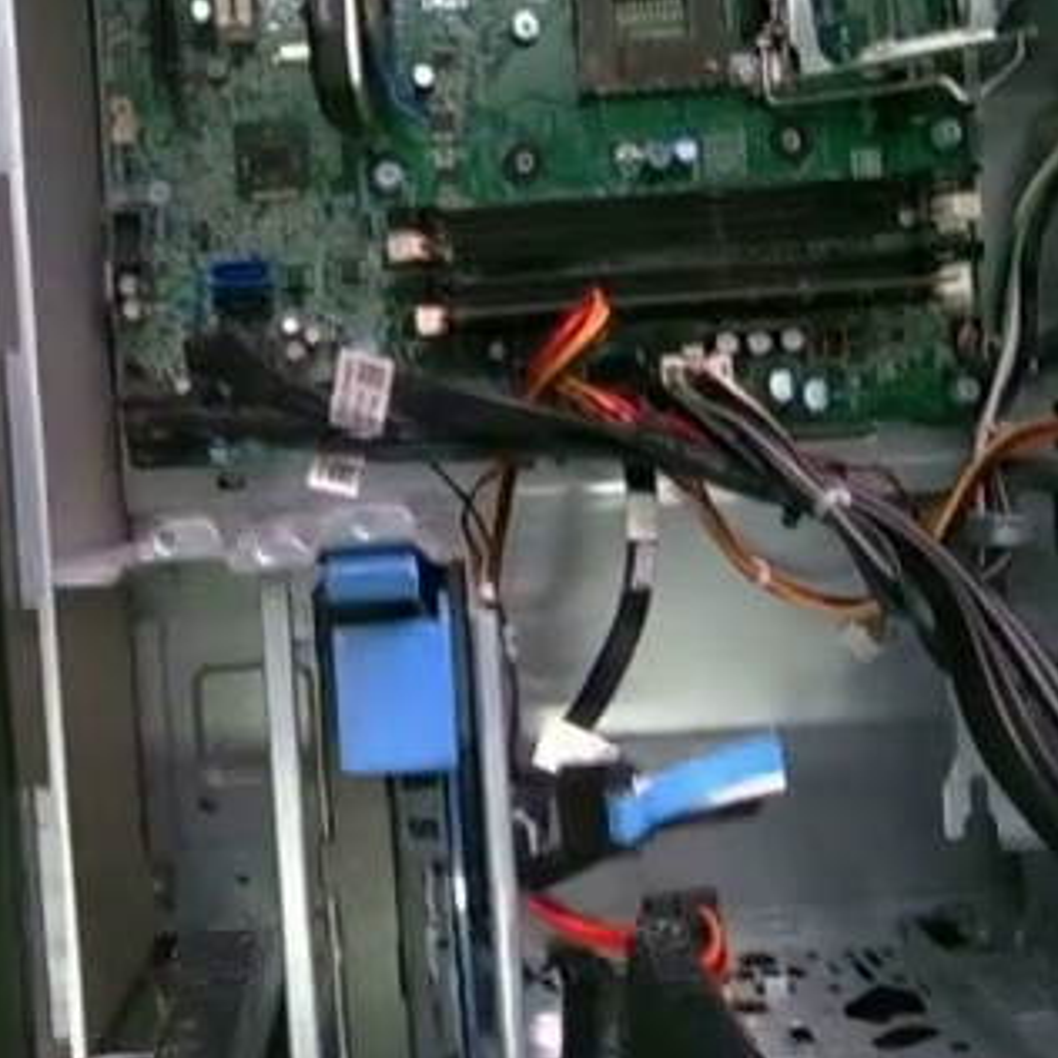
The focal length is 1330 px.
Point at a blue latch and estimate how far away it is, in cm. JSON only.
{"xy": [386, 607], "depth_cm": 24.3}
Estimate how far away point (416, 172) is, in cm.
37.8
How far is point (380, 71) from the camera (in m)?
0.342
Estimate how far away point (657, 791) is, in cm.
19.3
